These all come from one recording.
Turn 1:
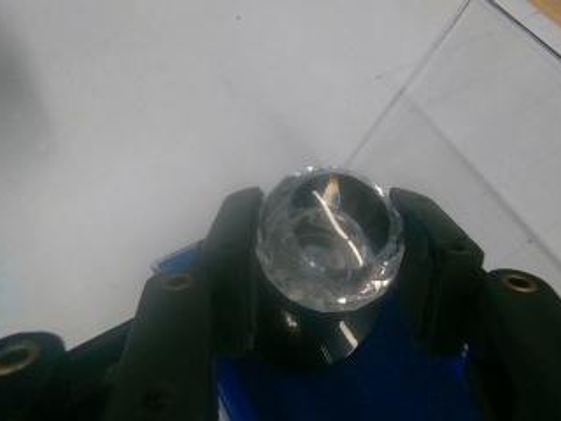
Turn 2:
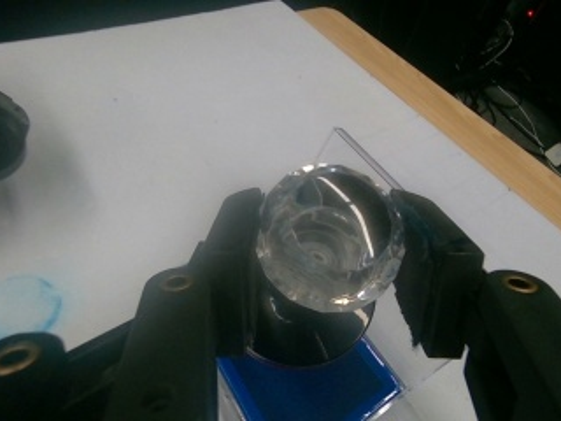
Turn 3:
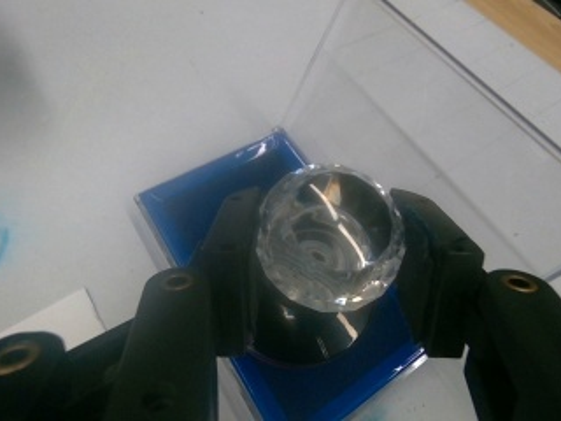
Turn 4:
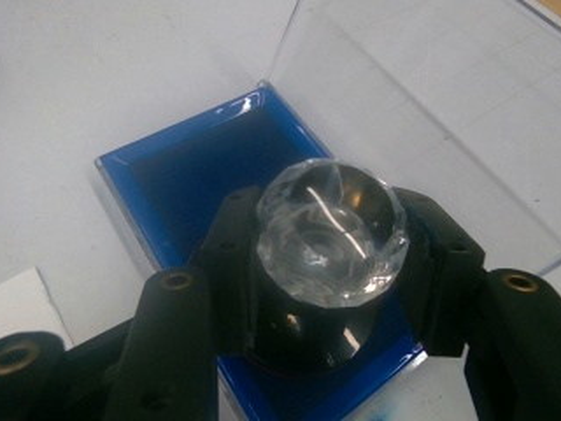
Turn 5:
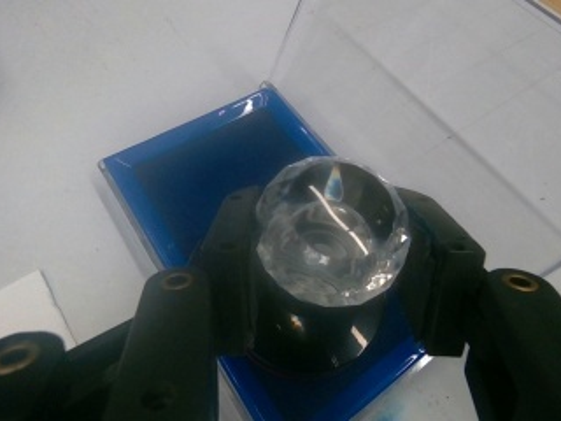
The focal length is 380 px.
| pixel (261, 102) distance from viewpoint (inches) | 7.1 |
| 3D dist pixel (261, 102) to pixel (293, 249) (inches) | 4.3 |
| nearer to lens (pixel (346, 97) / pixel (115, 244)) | pixel (115, 244) |
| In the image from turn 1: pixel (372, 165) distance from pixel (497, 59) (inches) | 5.1 |
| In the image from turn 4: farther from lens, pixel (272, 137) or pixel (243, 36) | pixel (243, 36) |
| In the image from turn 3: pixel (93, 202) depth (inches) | 7.9 |
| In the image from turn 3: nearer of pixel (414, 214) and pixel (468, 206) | pixel (414, 214) |
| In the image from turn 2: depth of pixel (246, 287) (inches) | 3.2 |
